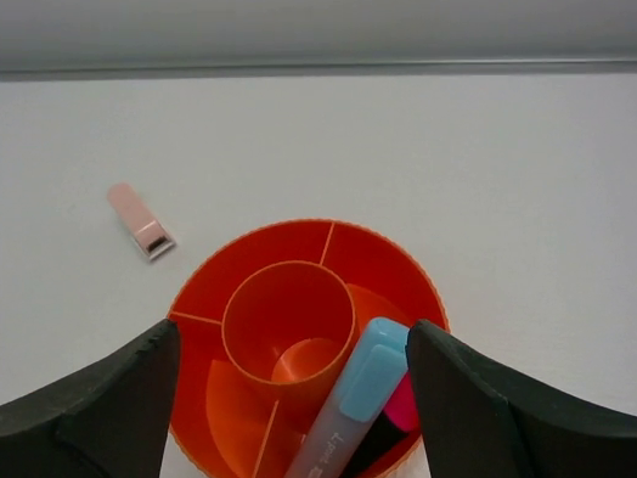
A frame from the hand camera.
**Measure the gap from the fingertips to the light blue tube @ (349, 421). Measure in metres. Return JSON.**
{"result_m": 0.078}

